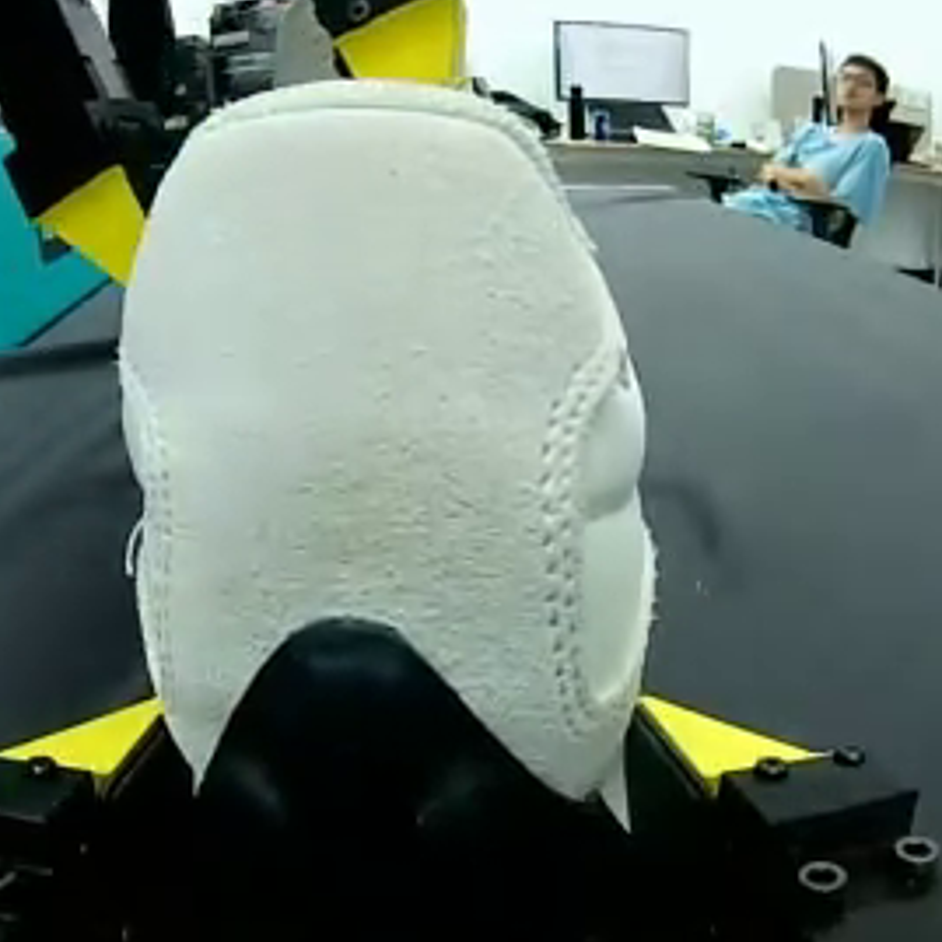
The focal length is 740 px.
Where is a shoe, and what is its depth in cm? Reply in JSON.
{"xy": [379, 379], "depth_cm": 7.6}
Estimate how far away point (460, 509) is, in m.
0.075
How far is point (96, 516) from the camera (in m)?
0.227
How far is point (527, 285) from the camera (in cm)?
7.6
